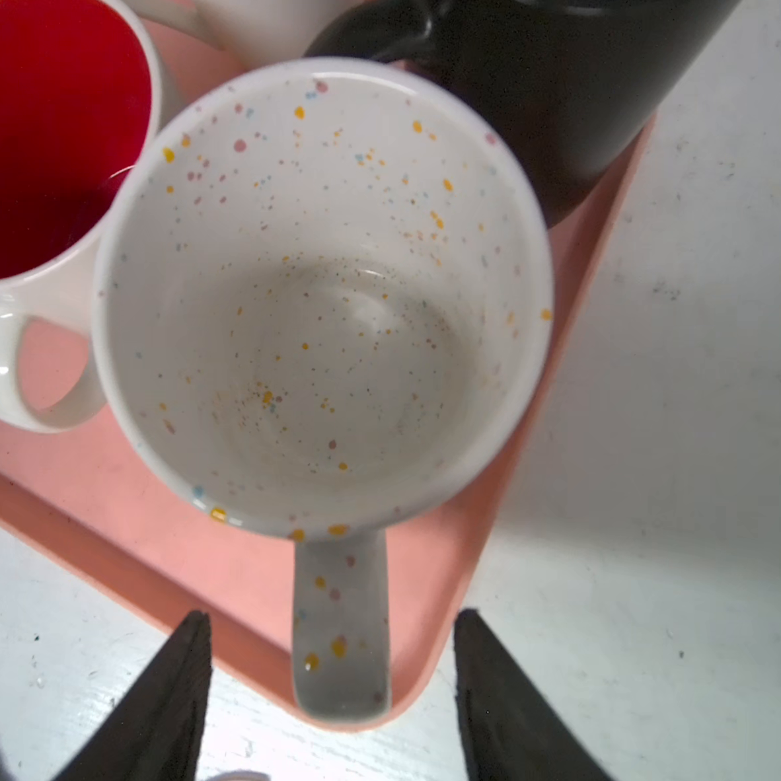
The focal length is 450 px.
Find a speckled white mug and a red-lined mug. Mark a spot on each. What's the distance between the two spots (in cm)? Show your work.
Speckled white mug: pixel (355, 204), depth ≈ 12.3 cm
Red-lined mug: pixel (28, 96), depth ≈ 14.2 cm
Difference across the image ≈ 11.1 cm
Depth difference = 14.2 - 12.3 = 1.9 cm
Straight-line distance = sqrt(difference across the image^2 + depth difference^2) = sqrt(11.1^2 + 1.9^2) = 11.3 cm
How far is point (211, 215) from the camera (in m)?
0.110
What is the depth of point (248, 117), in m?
0.097
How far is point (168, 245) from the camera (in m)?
0.103
